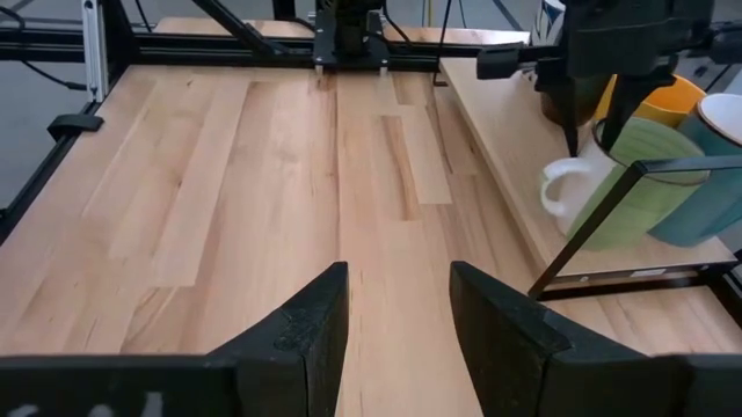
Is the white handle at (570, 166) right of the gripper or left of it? right
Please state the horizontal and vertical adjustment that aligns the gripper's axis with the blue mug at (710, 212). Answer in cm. right by 29.6 centimeters; down by 6.3 centimeters
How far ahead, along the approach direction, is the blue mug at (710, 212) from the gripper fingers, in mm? 217 millimeters
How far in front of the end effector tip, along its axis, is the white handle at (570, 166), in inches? 8.2 inches
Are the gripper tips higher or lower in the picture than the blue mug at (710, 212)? lower
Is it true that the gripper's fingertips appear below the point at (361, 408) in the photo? no
